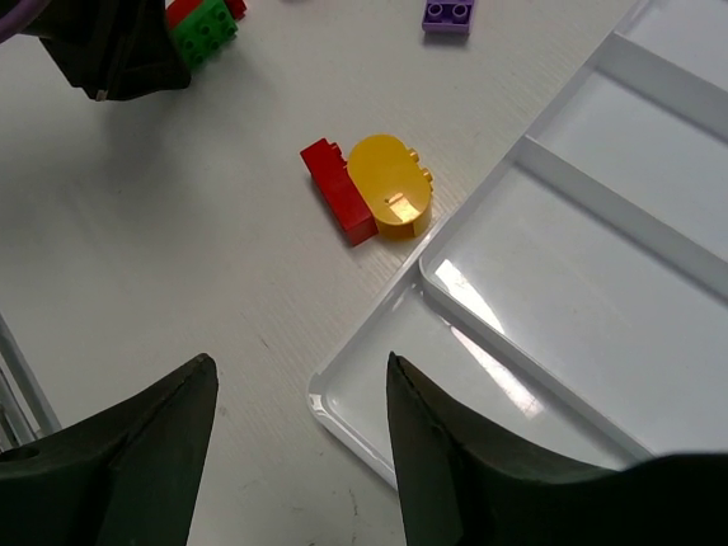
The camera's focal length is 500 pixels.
Q: If this photo were flipped left to right, which half would the part of the white tray at 579,269 appear in, left or right?
A: left
Q: Which way must the camera pan, left or right, for the green brick at 210,26 to arrive at the middle of the frame?
A: left
Q: Because of the green brick at 210,26, which side of the frame is the safe lane, left or right?
A: right
